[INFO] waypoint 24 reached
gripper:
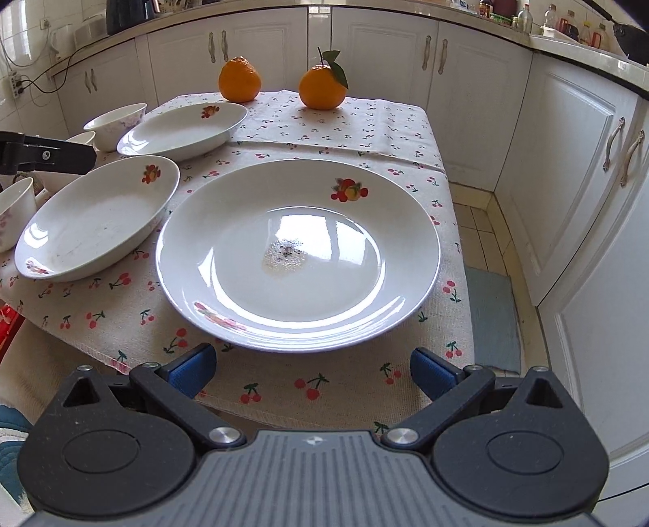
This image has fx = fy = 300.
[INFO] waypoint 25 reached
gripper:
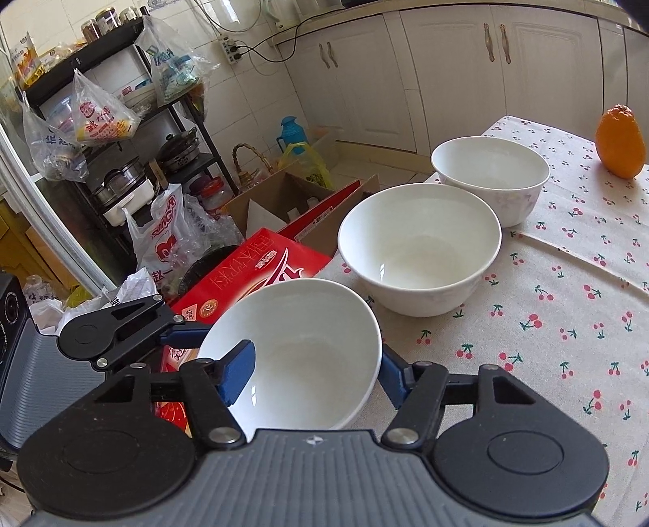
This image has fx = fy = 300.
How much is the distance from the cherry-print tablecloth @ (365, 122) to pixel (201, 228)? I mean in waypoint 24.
0.339 meters
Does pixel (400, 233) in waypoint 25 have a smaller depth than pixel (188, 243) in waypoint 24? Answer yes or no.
no
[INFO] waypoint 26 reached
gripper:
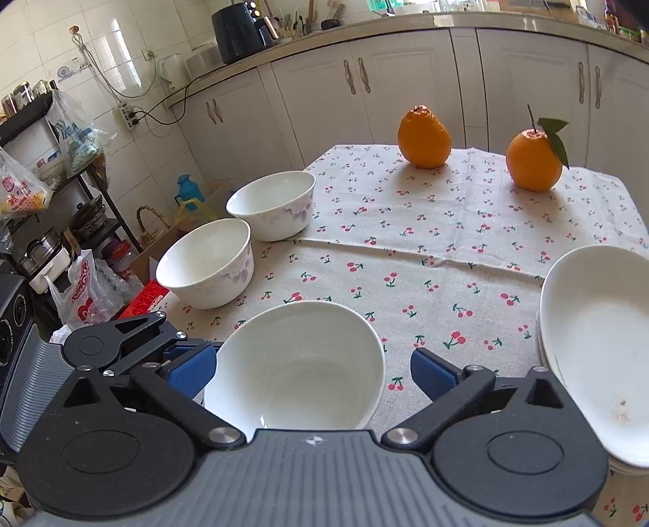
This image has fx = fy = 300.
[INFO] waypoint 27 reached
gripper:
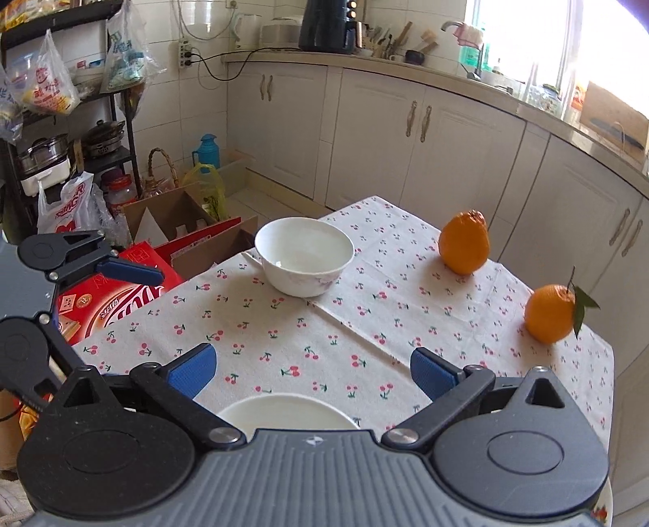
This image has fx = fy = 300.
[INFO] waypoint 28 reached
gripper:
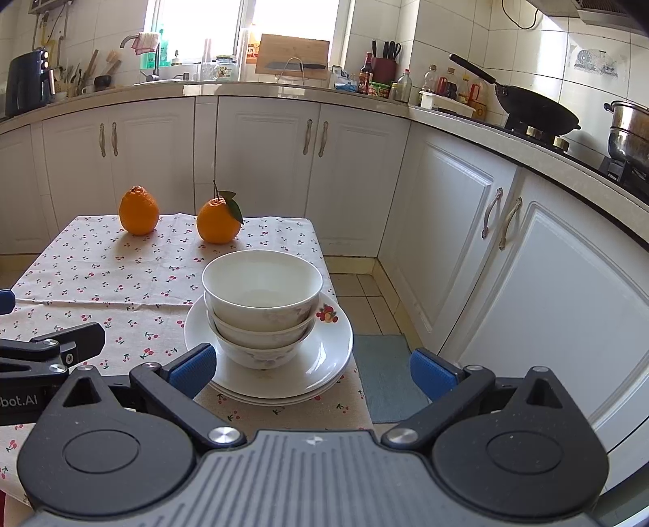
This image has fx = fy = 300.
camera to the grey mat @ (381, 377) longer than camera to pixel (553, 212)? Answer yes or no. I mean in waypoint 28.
yes
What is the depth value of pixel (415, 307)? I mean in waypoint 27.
0.359 meters
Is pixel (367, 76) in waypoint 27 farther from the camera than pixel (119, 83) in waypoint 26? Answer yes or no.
no
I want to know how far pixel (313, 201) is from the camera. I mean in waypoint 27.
1.503 meters
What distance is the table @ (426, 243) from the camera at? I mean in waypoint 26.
0.293 meters
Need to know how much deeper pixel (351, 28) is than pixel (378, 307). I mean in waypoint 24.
0.625 meters
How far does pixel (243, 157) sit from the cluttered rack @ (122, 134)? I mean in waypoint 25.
0.770 meters
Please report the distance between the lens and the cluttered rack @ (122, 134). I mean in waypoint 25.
0.812 meters
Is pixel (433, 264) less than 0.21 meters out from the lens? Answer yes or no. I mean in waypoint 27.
no
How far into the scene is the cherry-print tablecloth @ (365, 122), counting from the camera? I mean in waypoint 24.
0.422 meters
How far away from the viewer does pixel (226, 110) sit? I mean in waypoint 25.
1.389 meters
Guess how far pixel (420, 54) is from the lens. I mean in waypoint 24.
0.811 meters
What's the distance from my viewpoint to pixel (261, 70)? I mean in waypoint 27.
1.288 meters
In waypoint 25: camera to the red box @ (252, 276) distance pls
0.526 meters
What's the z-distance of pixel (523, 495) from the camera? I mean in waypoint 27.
0.031 meters
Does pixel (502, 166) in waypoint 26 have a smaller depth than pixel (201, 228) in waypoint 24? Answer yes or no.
no
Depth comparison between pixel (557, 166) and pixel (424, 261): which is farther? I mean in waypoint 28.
pixel (424, 261)
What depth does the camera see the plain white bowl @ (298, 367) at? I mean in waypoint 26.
0.176 meters
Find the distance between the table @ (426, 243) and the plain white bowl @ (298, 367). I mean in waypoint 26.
0.192 meters
